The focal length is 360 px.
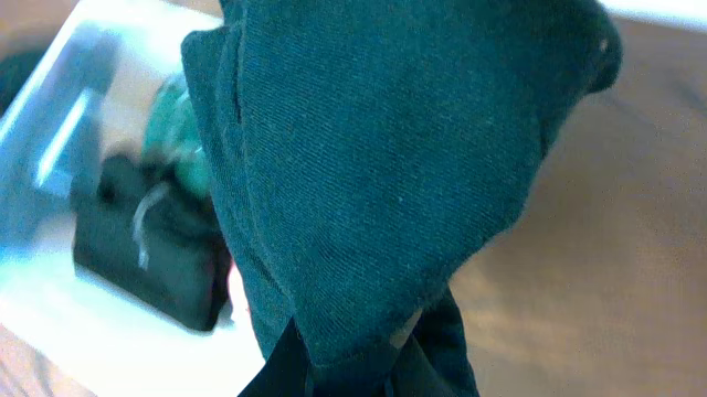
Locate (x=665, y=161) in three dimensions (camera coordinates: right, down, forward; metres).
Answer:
(0.277, -0.031, 0.311)

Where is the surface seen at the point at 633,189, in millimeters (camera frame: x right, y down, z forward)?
(249, -7, 312)

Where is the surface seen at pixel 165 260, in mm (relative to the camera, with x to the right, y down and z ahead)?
(-166, 57, 320)

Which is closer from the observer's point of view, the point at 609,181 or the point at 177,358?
the point at 609,181

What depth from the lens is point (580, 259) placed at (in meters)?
0.31

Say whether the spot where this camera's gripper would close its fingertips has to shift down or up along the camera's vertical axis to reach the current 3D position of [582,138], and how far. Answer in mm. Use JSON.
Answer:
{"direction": "up", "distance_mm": 90}

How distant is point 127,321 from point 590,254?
470mm

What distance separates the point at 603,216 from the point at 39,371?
0.61 meters

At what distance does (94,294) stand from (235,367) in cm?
20.2

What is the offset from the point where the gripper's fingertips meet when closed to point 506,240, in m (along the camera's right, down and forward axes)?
(0.142, 0.005, 0.230)

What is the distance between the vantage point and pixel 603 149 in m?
0.33

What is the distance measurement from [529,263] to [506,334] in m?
0.07

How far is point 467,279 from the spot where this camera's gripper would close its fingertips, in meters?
0.26

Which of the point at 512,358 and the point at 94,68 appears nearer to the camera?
the point at 512,358

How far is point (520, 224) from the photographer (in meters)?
0.33

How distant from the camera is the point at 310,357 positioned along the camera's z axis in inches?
2.46

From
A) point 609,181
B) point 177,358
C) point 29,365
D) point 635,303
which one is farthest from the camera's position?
point 29,365

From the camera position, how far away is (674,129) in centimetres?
31.6

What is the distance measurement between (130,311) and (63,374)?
0.10 metres

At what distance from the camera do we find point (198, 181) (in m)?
0.33

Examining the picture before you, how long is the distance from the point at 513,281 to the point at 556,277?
36mm

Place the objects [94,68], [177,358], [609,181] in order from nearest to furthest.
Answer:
[609,181], [177,358], [94,68]

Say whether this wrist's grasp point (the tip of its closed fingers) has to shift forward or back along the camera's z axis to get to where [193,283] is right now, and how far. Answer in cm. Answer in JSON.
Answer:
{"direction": "forward", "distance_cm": 22.0}

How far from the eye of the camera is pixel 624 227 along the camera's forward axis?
306 millimetres

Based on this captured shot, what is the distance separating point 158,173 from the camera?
342 mm

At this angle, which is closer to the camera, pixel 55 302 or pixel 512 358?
pixel 512 358

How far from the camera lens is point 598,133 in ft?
1.08
